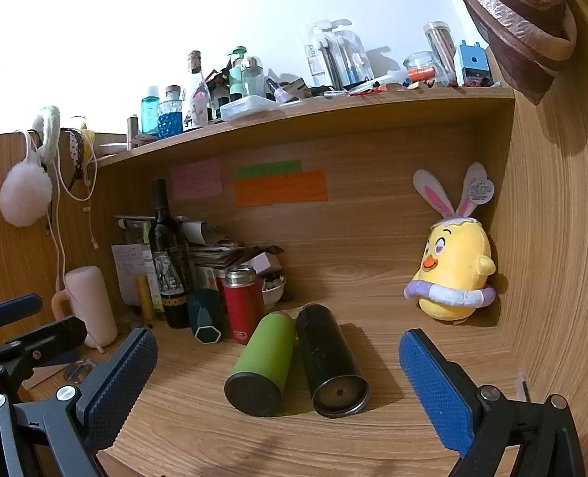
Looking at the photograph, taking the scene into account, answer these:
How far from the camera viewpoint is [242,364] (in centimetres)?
30.2

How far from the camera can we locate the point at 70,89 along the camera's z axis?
2.517 ft

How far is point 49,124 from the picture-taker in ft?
1.135

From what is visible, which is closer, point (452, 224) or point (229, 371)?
point (229, 371)

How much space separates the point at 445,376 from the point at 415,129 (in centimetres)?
53.8

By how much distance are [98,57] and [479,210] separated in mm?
1246

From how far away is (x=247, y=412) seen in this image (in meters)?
0.284

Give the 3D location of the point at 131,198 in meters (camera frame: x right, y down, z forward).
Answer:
(-0.405, -0.106, 0.633)

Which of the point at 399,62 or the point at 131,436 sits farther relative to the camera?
the point at 399,62

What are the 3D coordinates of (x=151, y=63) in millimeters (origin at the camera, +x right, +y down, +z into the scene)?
(-405, -524, 650)

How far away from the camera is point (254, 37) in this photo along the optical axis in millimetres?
566

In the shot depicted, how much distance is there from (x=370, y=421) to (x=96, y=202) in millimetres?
652

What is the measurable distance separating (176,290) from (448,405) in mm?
522

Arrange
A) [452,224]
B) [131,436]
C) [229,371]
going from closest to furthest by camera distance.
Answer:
[131,436], [229,371], [452,224]

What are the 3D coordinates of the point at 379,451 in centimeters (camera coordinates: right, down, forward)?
(8.8, 20.6, 21.4)

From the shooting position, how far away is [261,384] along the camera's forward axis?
274 mm

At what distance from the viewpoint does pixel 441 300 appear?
1.257ft

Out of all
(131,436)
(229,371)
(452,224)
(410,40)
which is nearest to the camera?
(131,436)

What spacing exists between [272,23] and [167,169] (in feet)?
1.515

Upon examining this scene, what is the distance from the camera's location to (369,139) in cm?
53.7

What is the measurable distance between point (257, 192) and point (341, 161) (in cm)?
19.7

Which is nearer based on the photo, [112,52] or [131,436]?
[131,436]

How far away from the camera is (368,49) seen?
509mm
